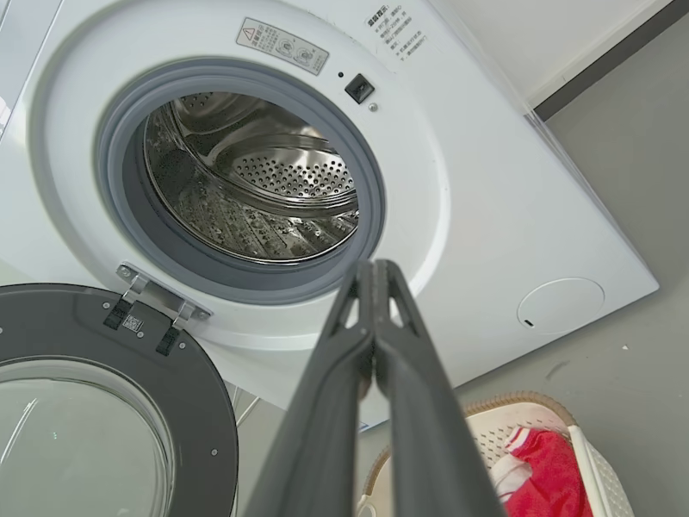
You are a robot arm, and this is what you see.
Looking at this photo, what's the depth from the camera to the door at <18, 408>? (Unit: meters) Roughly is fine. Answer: Around 0.48 meters.
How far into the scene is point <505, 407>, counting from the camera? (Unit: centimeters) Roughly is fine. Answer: That's 49 centimeters.
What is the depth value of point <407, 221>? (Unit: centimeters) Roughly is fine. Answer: Estimated at 51 centimeters.
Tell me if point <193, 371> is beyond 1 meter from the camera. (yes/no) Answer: no
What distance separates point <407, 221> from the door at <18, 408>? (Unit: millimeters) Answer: They're about 489 millimeters apart.
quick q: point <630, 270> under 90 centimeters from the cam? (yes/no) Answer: yes
